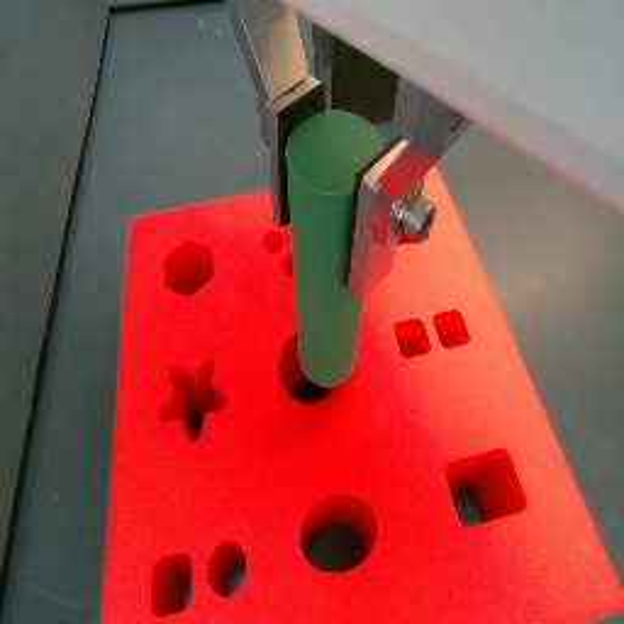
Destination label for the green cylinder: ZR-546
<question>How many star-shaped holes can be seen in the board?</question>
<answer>Just one</answer>
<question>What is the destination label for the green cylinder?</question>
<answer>ZR-546</answer>
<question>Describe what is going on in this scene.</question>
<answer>A metal gripper is holding a green cylinder upright over a bright red board with holes of various shapes. The bottom of the cylinder is close to a round hole near the middle of the board. The board rests on a dark grey surface.</answer>
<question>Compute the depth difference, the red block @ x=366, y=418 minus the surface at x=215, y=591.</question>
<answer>29 mm.</answer>
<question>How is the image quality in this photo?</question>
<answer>The picture is slightly soft and low in resolution, and the red looks very saturated.</answer>
